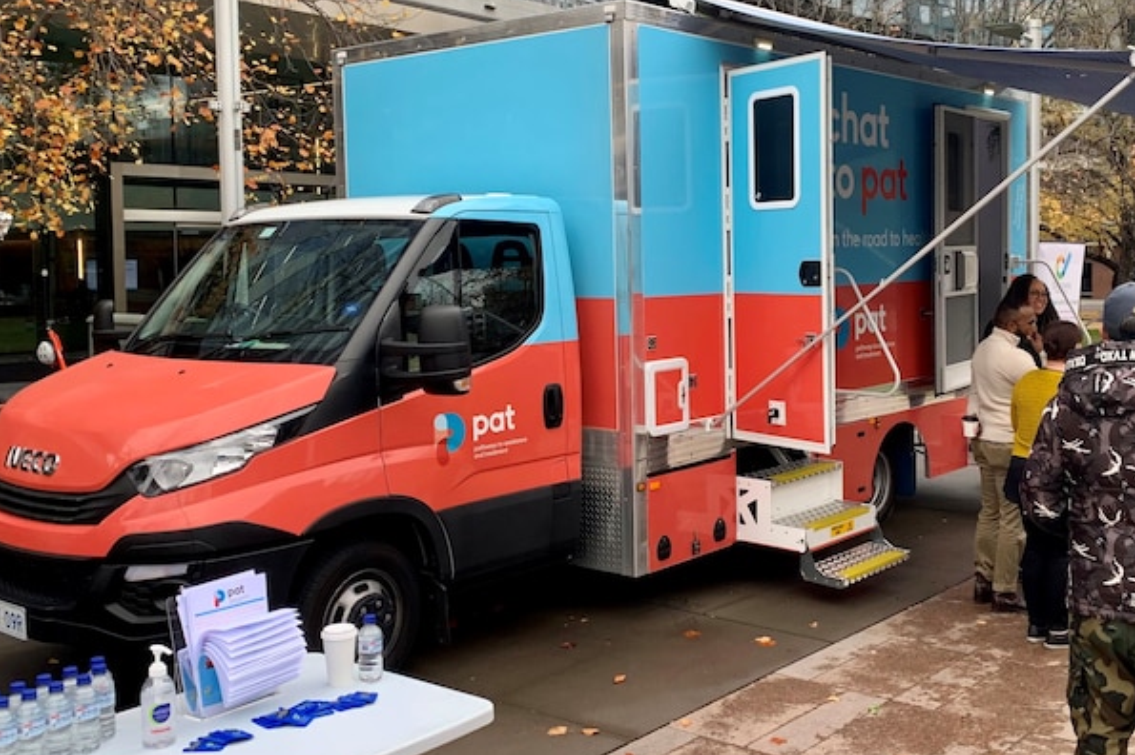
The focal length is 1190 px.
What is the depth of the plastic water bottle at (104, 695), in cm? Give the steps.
Opposite edges: (96, 656), (109, 740)
True span ≈ 21.3 cm
Apparent span = √((109 - 96)² + (740 - 656)²) = 85 px
Distance = focal length × true span / apparent span = 1190 × 21.3 / 85 = 298.2 cm
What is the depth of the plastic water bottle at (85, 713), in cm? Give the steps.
Opposite edges: (87, 672), (87, 753)
True span ≈ 19.7 cm
Apparent span = 753 - 672 = 81 px
Distance = focal length × true span / apparent span = 1190 × 19.7 / 81 = 289.4 cm
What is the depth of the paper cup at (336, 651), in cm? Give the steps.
Opposite edges: (338, 623), (338, 688)
True span ≈ 18.3 cm
Apparent span = 688 - 623 = 65 px
Distance = focal length × true span / apparent span = 1190 × 18.3 / 65 = 335.0 cm
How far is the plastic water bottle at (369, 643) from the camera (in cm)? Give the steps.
Opposite edges: (369, 612), (370, 682)
True span ≈ 20.0 cm
Apparent span = √((370 - 369)² + (682 - 612)²) = 70 px
Distance = focal length × true span / apparent span = 1190 × 20.0 / 70 = 340.0 cm
